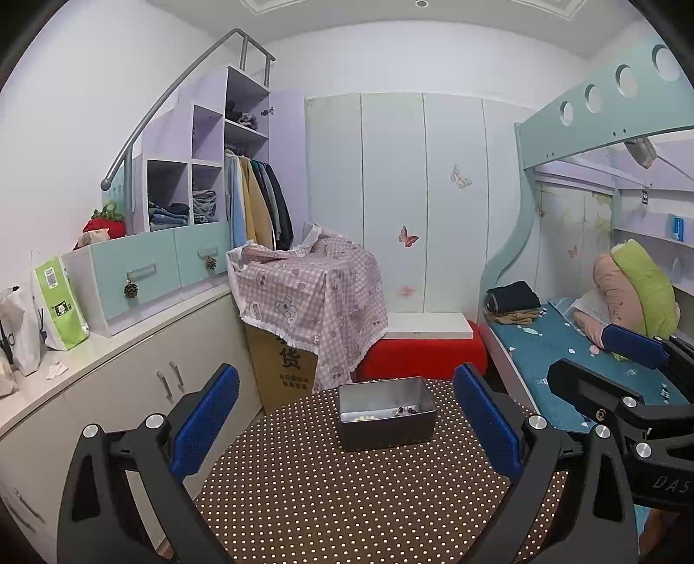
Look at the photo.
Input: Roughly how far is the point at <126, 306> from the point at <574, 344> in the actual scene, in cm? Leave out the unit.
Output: 195.0
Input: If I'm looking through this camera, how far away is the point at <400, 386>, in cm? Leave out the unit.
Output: 43.1
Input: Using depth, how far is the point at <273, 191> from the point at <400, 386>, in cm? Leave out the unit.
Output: 137.5
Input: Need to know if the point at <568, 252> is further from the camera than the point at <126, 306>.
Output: yes
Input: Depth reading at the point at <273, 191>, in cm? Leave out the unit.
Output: 146.0
